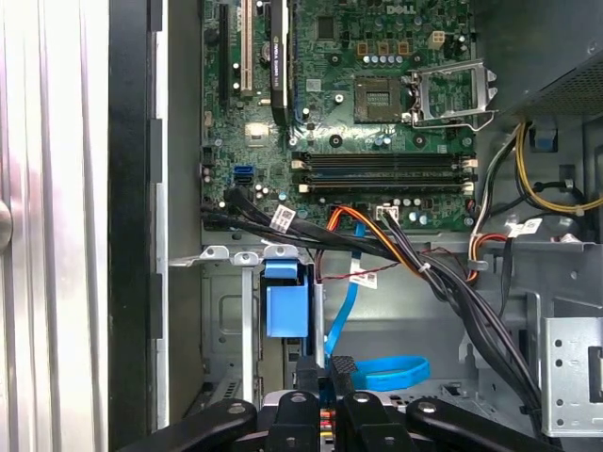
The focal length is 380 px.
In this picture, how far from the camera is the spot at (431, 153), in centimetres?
Around 33.5 cm.
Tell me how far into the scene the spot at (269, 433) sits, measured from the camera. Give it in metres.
The depth is 0.092 m.
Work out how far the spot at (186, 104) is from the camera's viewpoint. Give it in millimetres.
That's 285 mm.
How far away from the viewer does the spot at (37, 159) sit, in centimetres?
Roughly 35.4 cm from the viewpoint.
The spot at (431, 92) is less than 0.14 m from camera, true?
Nope.
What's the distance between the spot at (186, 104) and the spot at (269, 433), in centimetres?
My estimate is 25.6 cm.
